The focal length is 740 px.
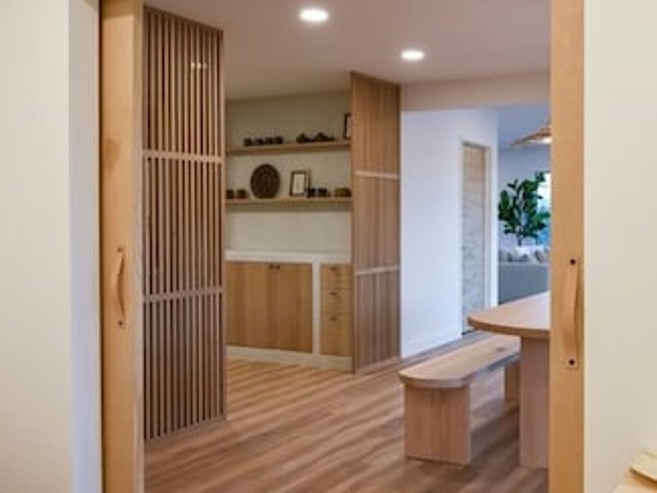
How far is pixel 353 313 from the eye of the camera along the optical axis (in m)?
6.28

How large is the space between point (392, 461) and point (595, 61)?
2.85 m

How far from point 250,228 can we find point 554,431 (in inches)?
222

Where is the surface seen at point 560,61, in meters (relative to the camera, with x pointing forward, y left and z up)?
(1.81, -0.59, 0.47)

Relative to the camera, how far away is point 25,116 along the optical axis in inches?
109

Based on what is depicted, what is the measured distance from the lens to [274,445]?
4.36 meters

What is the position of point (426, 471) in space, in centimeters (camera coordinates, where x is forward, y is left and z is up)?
(384, -52, -118)

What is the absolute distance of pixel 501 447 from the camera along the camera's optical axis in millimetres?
4211

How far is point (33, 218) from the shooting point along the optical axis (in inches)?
108

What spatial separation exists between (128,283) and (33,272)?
0.35 meters

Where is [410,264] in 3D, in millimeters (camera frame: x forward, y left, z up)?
(7016, -798, -174)

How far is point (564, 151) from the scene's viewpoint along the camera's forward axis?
1809 millimetres

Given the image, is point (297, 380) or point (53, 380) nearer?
point (53, 380)

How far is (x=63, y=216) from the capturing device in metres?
2.66

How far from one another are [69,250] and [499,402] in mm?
3482

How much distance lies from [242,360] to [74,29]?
15.4 ft

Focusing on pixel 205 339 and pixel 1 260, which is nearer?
pixel 1 260

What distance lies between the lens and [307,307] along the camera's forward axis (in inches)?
261

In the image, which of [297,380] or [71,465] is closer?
[71,465]

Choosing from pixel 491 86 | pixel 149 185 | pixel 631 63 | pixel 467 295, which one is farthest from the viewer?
pixel 467 295

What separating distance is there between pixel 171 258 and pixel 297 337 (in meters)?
2.20

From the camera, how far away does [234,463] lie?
4.06m

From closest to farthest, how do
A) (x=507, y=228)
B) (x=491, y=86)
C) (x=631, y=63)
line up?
1. (x=631, y=63)
2. (x=491, y=86)
3. (x=507, y=228)
